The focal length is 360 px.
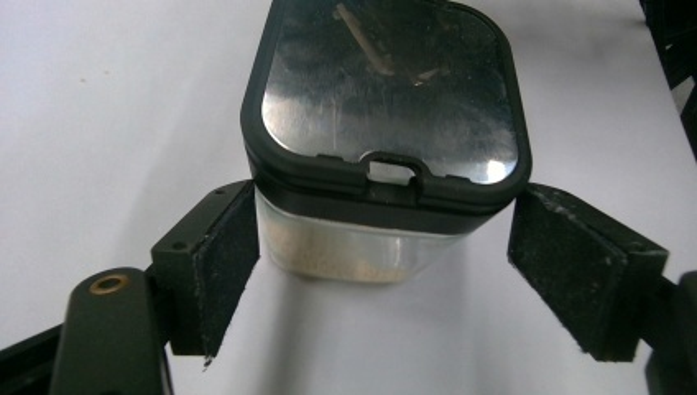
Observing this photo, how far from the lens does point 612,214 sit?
0.19 meters

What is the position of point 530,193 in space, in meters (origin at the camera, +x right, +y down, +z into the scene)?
(0.046, -0.001, 0.091)

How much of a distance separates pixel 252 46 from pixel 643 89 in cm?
25.8

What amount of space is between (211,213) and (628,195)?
0.22 m

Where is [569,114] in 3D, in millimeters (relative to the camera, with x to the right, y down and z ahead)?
(137, -52, 220)

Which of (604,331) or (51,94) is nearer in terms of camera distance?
(604,331)

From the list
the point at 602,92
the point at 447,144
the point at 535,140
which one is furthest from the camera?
the point at 602,92

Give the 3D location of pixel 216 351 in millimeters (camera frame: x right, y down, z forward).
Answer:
(-28, 33, 76)

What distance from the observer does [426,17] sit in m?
0.12

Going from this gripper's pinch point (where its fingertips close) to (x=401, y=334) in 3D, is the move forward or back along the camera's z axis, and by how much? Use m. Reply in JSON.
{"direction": "forward", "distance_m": 0.039}

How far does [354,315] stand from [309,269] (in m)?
0.03

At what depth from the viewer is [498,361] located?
0.495 ft

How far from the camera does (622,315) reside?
2.70 inches

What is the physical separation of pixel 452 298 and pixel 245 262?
10.5 centimetres

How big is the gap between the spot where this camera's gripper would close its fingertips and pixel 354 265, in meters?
0.04

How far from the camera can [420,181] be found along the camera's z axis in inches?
3.59

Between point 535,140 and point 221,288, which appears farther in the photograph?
point 535,140

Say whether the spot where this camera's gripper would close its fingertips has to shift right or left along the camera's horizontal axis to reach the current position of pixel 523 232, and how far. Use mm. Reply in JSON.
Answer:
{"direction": "right", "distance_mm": 36}

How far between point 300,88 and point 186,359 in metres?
0.11

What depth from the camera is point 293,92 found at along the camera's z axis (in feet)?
0.32

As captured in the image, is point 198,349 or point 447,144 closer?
point 198,349

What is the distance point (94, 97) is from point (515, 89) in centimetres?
19.6

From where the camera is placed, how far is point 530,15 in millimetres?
256

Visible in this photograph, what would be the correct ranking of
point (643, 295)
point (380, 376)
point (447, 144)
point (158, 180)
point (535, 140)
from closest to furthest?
point (643, 295) → point (447, 144) → point (380, 376) → point (158, 180) → point (535, 140)

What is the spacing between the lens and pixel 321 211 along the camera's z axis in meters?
0.10

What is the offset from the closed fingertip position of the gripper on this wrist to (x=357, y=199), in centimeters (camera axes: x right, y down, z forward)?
(-0.8, -0.1, -1.9)

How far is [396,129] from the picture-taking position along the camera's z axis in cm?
9.6
